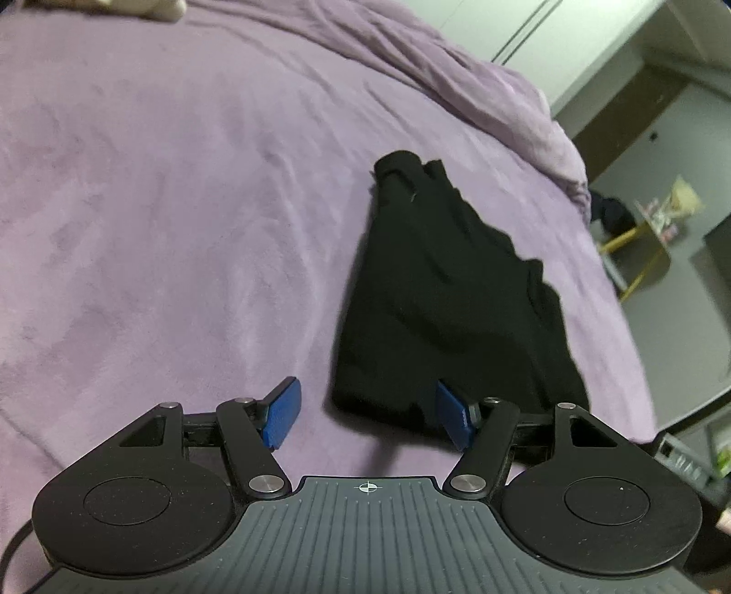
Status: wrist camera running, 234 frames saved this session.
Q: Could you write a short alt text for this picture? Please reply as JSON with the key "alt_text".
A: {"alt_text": "A gripper with blue-tipped fingers in front of a folded black garment on a purple bedspread"}
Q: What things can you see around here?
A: I can see a folded black garment, a purple bedspread, a gripper with two blue-tipped fingers, and a small piece of furniture with yellow legs in the background.
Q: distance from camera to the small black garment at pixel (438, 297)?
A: ~21.7 centimeters
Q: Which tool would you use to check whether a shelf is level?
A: A spirit level
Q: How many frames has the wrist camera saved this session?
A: 234 frames
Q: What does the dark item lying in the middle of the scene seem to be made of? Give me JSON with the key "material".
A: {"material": "fabric"}
